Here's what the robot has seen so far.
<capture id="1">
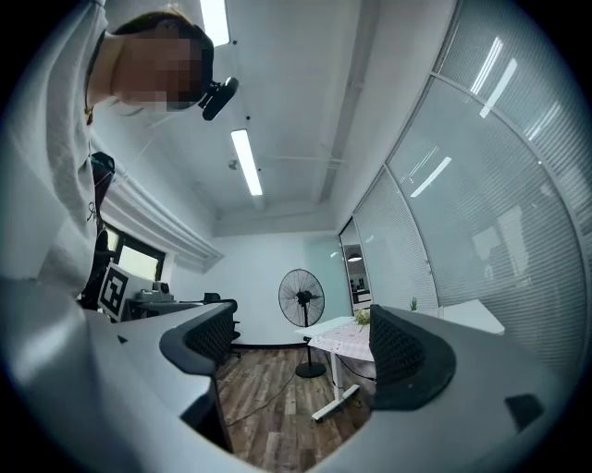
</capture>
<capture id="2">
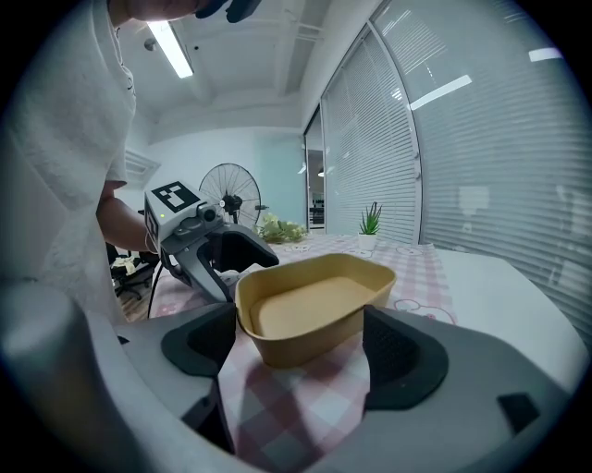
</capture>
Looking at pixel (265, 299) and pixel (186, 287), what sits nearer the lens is pixel (265, 299).
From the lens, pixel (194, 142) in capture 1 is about 6 ft away.
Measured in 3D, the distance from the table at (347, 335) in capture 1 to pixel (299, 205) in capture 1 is 11 ft.
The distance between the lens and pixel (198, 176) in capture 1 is 8 ft.
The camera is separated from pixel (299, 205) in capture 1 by 12 ft.
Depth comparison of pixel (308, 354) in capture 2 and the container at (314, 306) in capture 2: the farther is the container at (314, 306) in capture 2.
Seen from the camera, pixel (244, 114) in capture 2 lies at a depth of 6 ft.
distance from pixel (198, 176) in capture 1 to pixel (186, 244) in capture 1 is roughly 5 ft
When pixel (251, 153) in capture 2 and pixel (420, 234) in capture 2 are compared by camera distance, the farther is pixel (251, 153) in capture 2.
